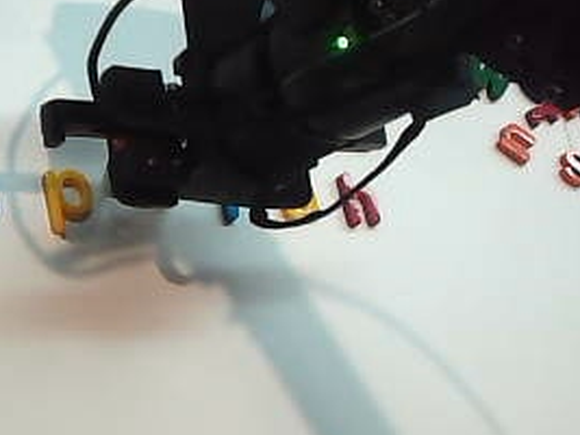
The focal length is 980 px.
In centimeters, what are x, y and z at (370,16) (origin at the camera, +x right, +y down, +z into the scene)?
(2.5, -6.3, 32.0)

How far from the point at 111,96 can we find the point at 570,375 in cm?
34.4

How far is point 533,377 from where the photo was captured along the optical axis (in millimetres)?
585

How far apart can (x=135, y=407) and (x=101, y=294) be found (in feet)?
0.188

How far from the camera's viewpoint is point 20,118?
0.483 metres

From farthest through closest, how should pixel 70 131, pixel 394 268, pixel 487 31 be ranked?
1. pixel 394 268
2. pixel 70 131
3. pixel 487 31

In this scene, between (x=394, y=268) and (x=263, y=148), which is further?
(x=394, y=268)

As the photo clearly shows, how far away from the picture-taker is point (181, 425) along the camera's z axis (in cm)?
46.1

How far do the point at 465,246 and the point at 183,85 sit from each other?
0.821 ft

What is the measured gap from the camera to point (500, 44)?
11.17 inches

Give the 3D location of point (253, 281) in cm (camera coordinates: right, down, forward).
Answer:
(-1.9, 3.3, 51.4)

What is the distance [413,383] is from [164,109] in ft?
0.742

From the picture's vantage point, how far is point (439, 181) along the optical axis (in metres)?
0.612

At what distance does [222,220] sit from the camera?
0.520 m

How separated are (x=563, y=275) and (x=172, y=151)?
12.56 inches

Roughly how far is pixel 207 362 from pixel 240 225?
0.081 metres

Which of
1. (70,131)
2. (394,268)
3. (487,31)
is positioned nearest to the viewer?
(487,31)

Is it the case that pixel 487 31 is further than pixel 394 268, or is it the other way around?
pixel 394 268

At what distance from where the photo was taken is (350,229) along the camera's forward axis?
1.844ft

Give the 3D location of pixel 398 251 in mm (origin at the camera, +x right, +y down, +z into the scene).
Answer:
(62, 20, 573)

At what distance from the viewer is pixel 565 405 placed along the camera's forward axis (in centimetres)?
58.9

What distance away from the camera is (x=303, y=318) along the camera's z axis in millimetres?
521
